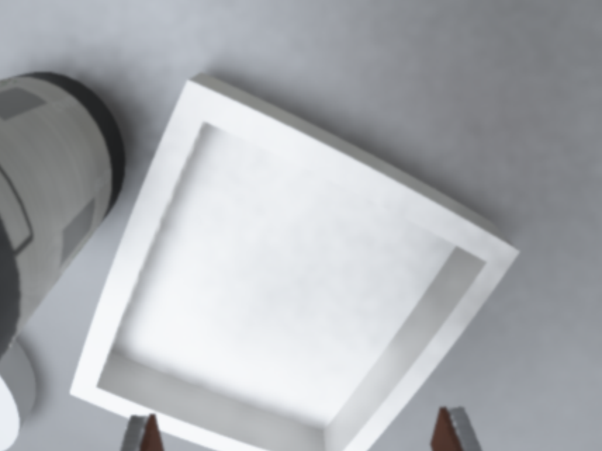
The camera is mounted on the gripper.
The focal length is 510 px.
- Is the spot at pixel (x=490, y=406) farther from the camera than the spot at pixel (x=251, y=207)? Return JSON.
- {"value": true}
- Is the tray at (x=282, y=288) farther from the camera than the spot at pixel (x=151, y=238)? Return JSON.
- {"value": true}
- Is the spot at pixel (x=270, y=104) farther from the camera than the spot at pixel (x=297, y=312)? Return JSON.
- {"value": false}
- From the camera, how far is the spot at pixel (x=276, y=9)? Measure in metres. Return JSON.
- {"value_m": 0.129}
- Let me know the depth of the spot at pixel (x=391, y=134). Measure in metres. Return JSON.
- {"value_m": 0.144}
